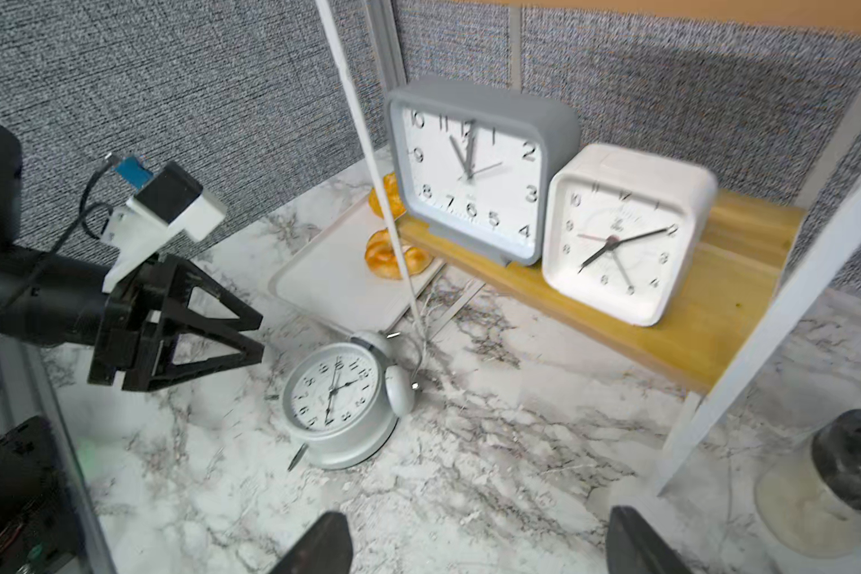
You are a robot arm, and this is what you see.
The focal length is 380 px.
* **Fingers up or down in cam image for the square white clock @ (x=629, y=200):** up
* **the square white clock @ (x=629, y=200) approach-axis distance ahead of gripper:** 16.1 cm
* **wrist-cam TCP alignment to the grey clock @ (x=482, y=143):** 0.0 cm to the right; 7.2 cm up
